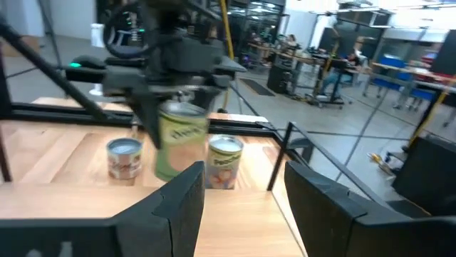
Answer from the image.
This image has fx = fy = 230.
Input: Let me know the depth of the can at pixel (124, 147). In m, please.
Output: The can at pixel (124, 147) sits about 0.439 m away.
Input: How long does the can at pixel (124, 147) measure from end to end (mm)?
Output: It's 80 mm long.
